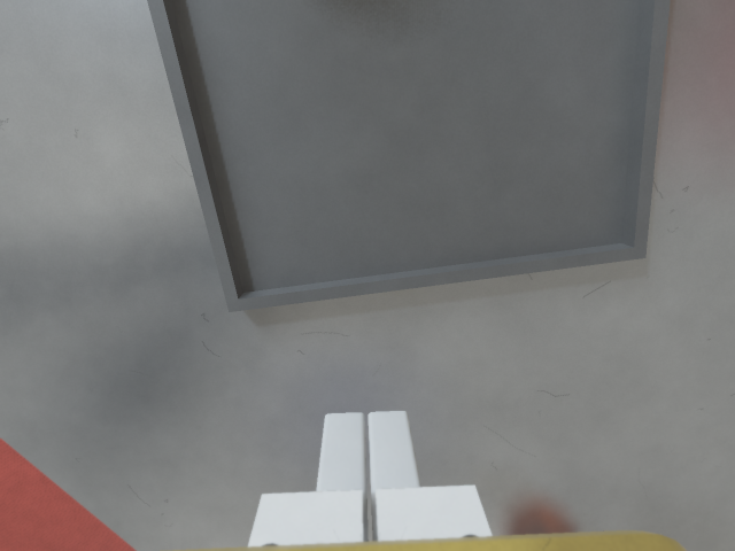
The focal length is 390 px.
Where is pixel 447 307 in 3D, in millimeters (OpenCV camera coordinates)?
(42, 17, 203)

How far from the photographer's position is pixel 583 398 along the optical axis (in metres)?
0.22

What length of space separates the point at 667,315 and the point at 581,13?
0.512 ft

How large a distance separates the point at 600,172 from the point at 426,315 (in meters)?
0.11

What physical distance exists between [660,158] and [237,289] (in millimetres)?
211

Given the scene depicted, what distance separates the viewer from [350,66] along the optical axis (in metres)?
0.17

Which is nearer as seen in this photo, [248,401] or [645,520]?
[248,401]

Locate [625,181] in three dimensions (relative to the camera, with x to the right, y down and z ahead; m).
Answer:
(0.122, -0.044, 0.182)

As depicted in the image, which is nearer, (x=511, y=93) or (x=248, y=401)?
(x=511, y=93)

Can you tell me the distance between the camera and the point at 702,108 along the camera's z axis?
0.18 meters

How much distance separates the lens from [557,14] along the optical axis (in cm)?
16.1

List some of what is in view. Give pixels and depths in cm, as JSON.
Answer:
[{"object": "tray", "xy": [414, 138], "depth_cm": 17.5}]

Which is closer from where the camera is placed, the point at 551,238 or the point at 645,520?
the point at 551,238

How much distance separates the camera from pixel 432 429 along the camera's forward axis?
8.95 inches

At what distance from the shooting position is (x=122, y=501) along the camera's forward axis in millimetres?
239

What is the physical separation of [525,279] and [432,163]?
77 mm

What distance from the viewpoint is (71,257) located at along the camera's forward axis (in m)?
0.19

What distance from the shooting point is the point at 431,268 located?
0.635ft
